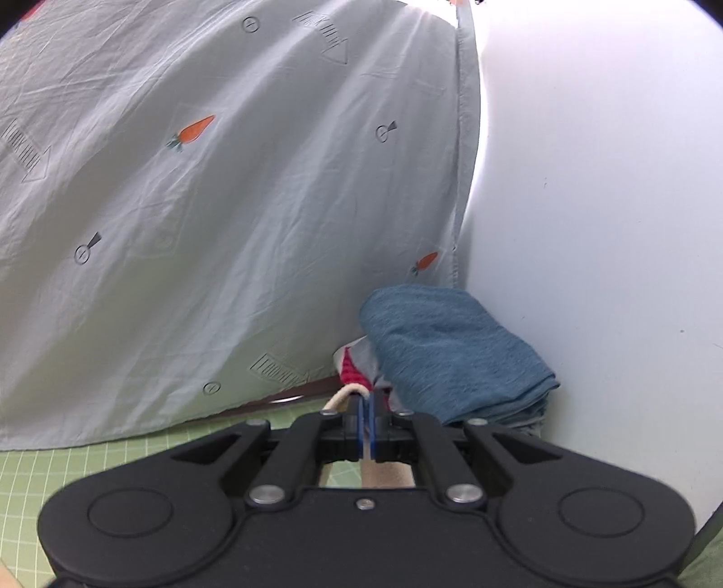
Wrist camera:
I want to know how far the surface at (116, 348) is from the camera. 39.9 cm
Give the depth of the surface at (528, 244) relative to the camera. 51.3 cm
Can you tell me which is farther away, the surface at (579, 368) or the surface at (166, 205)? the surface at (579, 368)
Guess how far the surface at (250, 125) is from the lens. 38.7 cm
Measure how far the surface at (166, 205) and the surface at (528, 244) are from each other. 55.5 cm
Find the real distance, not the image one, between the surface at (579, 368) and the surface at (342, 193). 45.2 cm
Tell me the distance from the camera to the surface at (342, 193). 47.9 cm
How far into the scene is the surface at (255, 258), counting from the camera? 45.8 cm
